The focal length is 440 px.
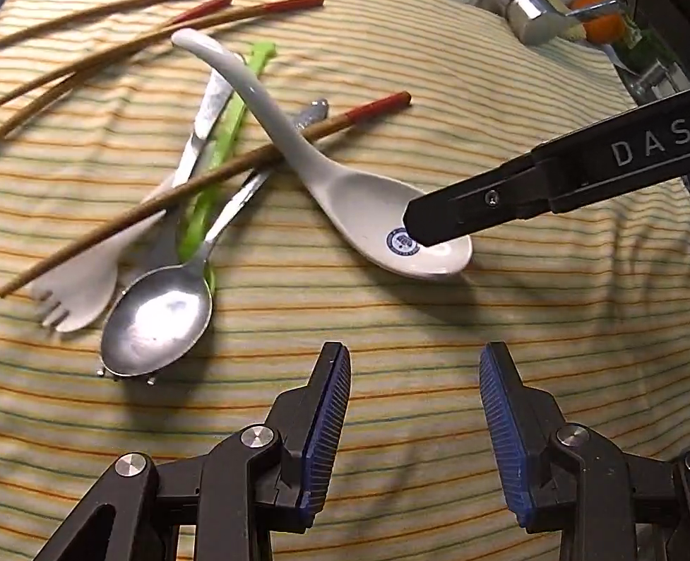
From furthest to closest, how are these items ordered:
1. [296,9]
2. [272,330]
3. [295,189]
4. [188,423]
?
[296,9] > [295,189] > [272,330] > [188,423]

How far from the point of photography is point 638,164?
0.257ft

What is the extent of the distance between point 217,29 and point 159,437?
21.1 centimetres

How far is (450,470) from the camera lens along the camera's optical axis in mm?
152

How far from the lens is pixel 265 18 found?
0.228m

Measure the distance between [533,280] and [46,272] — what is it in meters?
0.212

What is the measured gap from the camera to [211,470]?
7.5cm

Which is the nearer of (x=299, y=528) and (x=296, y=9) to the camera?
(x=299, y=528)

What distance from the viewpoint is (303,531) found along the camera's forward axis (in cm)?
7.3

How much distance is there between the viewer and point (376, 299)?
174 millimetres

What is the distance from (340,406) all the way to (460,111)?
195mm

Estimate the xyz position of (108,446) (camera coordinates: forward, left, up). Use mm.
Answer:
(126, 83, -57)

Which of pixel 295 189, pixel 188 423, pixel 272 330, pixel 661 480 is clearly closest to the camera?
pixel 661 480

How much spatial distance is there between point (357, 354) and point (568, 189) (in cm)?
9.9

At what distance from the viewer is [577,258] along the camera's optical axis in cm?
20.8

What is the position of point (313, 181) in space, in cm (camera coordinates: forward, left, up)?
(18.2, 1.4, 4.1)

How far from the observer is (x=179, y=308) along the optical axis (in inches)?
5.73

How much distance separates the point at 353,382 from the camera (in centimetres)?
15.7

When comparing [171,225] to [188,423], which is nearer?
[188,423]

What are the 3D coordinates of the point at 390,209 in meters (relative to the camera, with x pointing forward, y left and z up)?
(0.187, -0.019, 0.031)

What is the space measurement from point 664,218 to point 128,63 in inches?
14.13

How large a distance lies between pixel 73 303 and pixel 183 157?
7.9 centimetres

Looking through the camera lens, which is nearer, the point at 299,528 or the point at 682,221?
the point at 299,528
